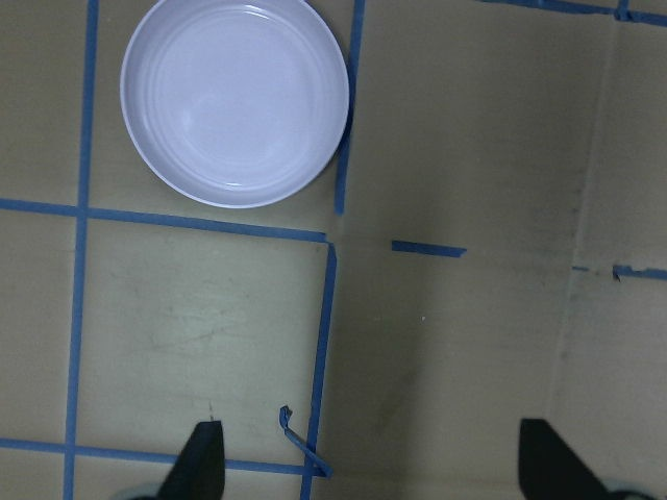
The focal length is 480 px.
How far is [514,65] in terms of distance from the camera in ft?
1.50

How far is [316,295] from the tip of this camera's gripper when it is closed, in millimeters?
318

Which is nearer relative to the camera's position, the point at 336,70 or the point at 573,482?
the point at 573,482

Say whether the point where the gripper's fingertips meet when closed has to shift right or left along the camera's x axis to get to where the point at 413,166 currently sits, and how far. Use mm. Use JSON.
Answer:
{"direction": "right", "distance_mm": 61}

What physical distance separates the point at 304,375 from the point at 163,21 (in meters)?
0.35

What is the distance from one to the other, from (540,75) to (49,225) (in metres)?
0.49

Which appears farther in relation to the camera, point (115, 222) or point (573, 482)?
point (115, 222)

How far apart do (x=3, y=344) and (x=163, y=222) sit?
201 mm

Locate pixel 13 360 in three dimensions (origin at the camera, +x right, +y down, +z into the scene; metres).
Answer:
(-0.321, 0.111, 0.474)

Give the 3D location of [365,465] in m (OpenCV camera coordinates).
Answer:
(0.028, 0.225, 0.501)

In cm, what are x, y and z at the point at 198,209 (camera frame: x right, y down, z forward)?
(-13.4, -3.8, 46.2)

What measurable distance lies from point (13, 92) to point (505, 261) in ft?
1.62

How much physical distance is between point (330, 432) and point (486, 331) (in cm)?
18.9

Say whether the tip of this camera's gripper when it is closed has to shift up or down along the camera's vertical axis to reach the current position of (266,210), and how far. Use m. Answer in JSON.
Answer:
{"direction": "up", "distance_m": 0.095}

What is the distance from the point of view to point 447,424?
498 mm

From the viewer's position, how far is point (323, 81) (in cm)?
44.1

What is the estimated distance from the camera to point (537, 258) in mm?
480

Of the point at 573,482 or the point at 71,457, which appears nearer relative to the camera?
the point at 573,482

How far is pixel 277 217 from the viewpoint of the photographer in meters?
0.47

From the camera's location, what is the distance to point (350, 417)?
494 mm

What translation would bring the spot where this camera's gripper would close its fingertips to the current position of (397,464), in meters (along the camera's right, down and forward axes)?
(0.050, 0.166, 0.341)

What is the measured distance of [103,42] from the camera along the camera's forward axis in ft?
1.45

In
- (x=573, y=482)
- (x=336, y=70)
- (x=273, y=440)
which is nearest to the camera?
(x=573, y=482)

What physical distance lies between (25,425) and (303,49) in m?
0.46

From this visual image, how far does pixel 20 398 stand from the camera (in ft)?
1.57

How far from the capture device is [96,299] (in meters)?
0.47

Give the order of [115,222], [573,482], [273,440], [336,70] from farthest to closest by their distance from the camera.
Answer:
[273,440], [115,222], [336,70], [573,482]
